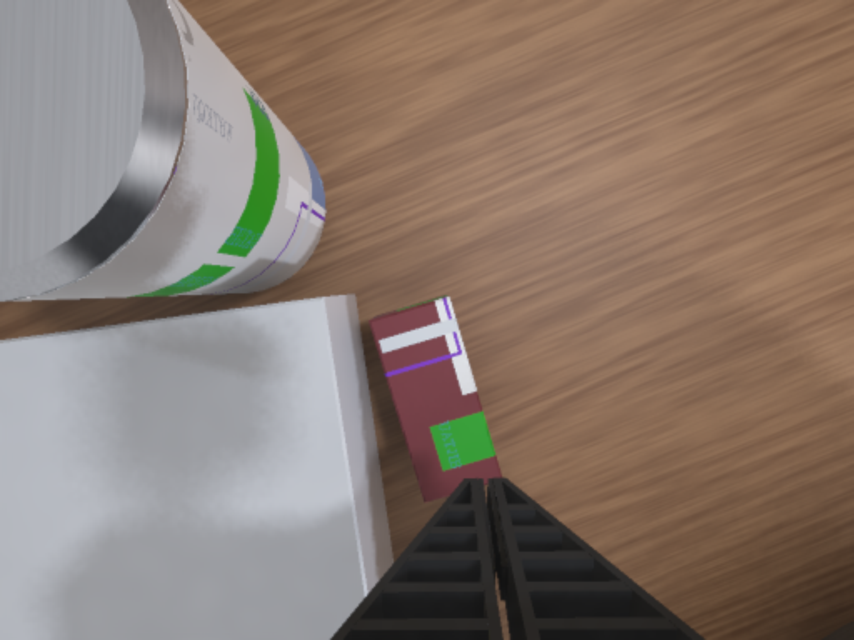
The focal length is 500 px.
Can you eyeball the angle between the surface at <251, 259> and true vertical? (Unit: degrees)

0°

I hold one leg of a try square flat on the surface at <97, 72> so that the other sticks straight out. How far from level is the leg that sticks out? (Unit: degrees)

90°

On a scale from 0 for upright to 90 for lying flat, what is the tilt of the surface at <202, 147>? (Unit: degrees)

0°

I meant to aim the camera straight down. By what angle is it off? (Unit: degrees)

4°

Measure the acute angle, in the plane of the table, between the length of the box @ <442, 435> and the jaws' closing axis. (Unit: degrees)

75°

